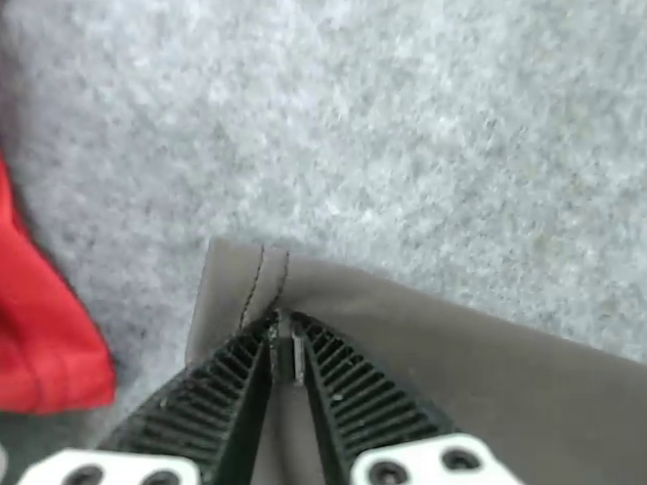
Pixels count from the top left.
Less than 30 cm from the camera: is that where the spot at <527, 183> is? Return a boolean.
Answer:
True
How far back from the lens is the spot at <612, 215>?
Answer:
12 cm
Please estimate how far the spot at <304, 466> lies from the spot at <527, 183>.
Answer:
9 cm
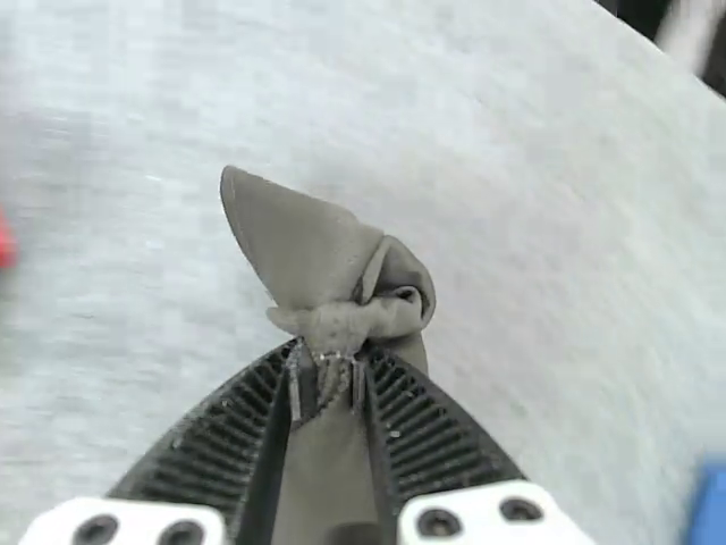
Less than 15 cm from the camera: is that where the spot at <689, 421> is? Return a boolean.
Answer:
False
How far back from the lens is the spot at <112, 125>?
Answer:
24 cm
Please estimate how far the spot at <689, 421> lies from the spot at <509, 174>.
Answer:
19 cm
